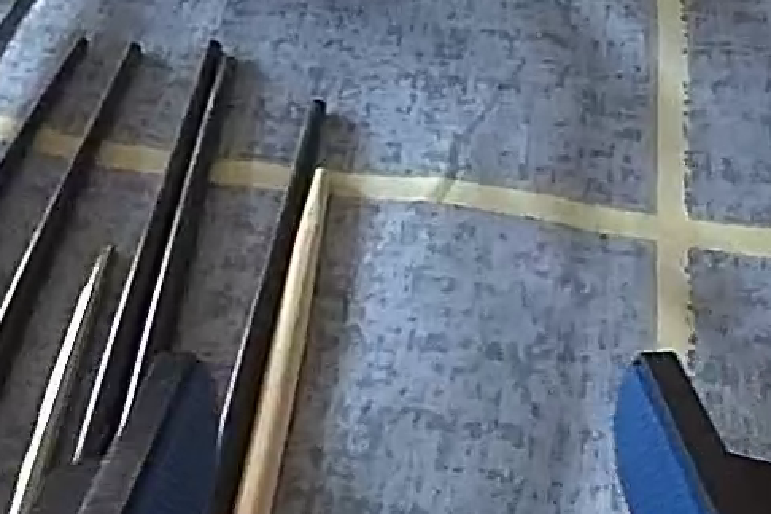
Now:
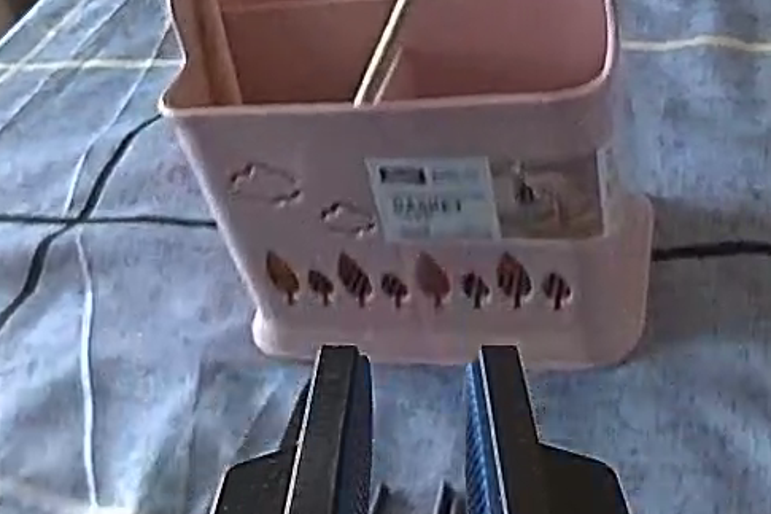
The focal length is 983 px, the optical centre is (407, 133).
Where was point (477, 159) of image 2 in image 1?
out of view
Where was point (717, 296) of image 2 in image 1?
out of view
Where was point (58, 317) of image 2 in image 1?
out of view
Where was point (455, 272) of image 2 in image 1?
out of view
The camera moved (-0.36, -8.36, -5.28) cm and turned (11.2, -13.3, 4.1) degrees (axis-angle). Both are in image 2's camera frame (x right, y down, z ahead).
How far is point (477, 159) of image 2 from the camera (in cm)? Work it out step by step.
Same point in image 1: out of view, so can't triangulate
Depth ≈ 29.0 cm
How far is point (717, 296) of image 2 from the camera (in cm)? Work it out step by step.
Same point in image 1: out of view, so can't triangulate
Depth ≈ 33.6 cm
